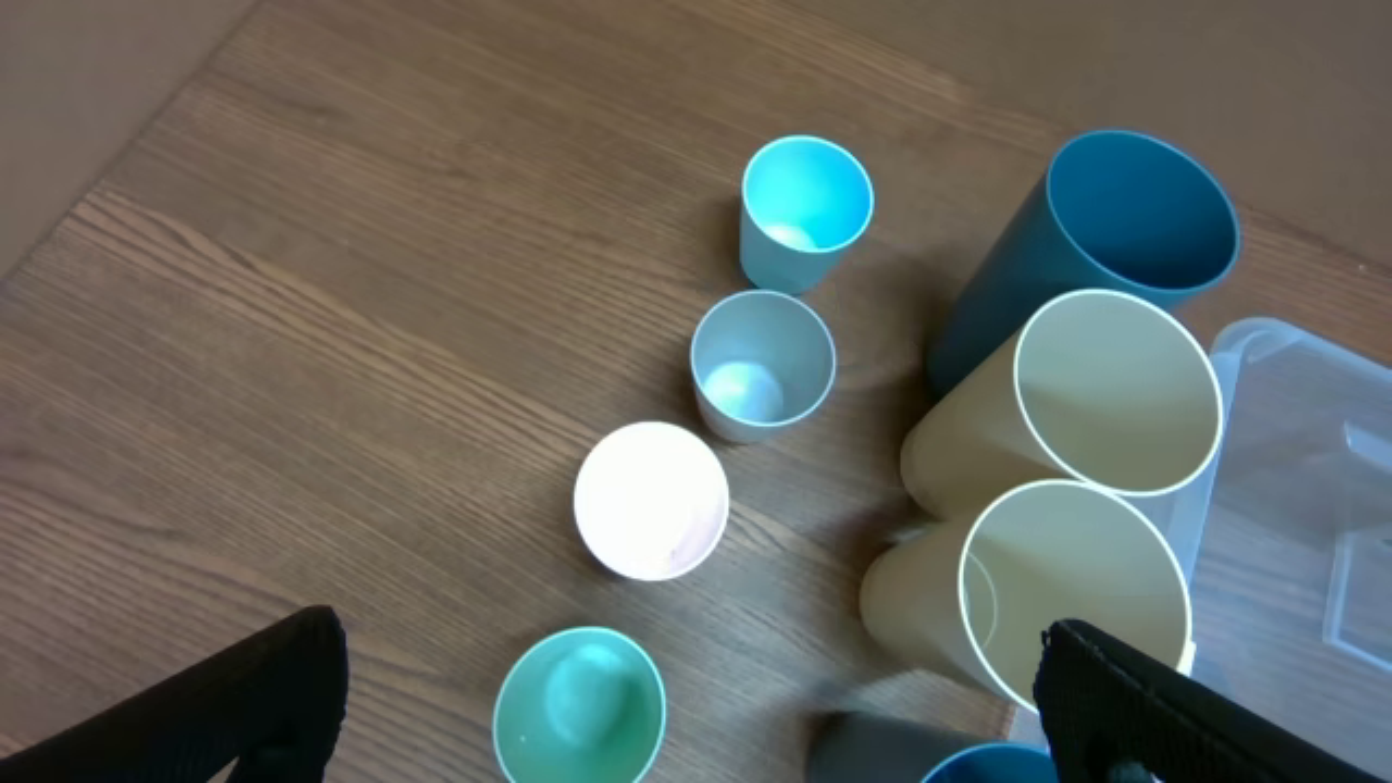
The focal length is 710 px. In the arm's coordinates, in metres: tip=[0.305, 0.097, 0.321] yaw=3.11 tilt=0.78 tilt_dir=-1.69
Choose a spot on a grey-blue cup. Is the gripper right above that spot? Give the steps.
Grey-blue cup: at (762, 344)
Spot straight below the gripper: (642, 631)
Gap right in the picture ≈ 0.066 m
Gap up in the picture ≈ 0.166 m
Picture right, in the arm's axes = (cos(yaw), sin(yaw)) = (cos(3.11), sin(3.11)) = (-1.000, 0.032)
Picture up, in the arm's axes = (-sin(yaw), cos(yaw)) = (-0.032, -1.000)
Move = gap right × picture right + gap up × picture up = 0.066 × (-1.000, 0.032) + 0.166 × (-0.032, -1.000) = (-0.071, -0.164) m
Goal = tip + move = (0.305, 0.097) + (-0.071, -0.164) = (0.234, -0.067) m
Distance to move = √((-0.071)² + (-0.164)²) = 0.179 m
Lined up (within 0.02 m)? 0.179 ≥ 0.02, so no
